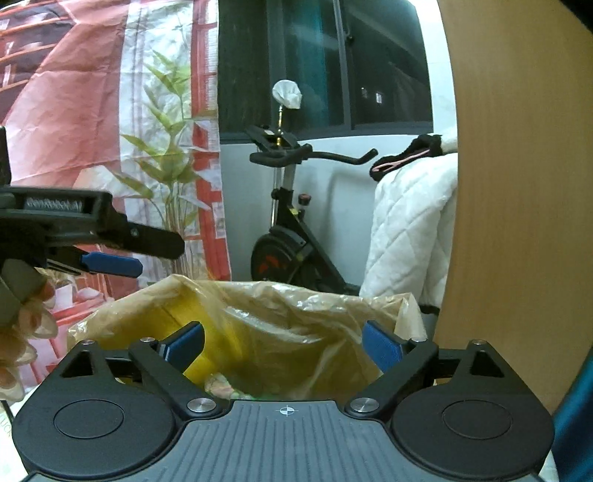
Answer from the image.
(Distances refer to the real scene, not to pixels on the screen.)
Give me the direct distance from point 284,145 to point 329,138. Tell me briefly.
Straight line: 9.7 inches.
how far away is point 343,260 from point 384,189
Tell me briefly.
26.5 inches or so.
Judging from the image, how far is point 219,75 from point 487,220? Tell me briefly.
Roughly 61.5 inches in a straight line.
Figure out whether point 389,342 or point 343,260 is nearer the camera. Tell me briefly.
Closer: point 389,342
the depth at point 487,220? Tell me briefly.
13.2 inches, roughly.
If I'm looking through this camera, how far away is point 384,189? Tell me briefly.
About 28.2 inches.
I need to know if point 284,145 is closer than 90 inches to the camera.
Yes.
How far from the camera would you say point 219,75 is? Tell me briefly.
About 51.8 inches.
